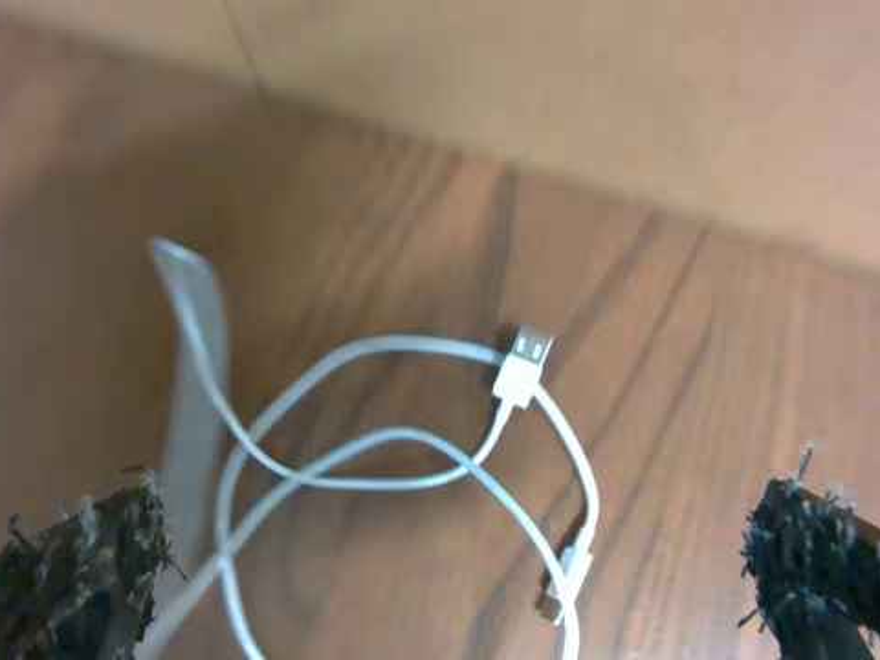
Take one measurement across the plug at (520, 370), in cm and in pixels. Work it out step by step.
Actual size ~ 2.7 cm
Edge pixels: (508, 401), (537, 331)
Apparent size = sqrt((537 - 508)**2 + (401 - 331)**2) = 76 px
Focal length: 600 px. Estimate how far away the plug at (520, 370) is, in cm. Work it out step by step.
Distance = focal length * actual size / apparent size = 600 * 2.7 / 76 = 21.3 cm
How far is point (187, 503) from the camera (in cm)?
20.3
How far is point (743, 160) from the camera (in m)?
0.207
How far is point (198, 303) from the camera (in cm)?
22.7
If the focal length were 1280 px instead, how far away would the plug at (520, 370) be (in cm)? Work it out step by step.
Distance = focal length * actual size / apparent size = 1280 * 2.7 / 76 = 45.5 cm
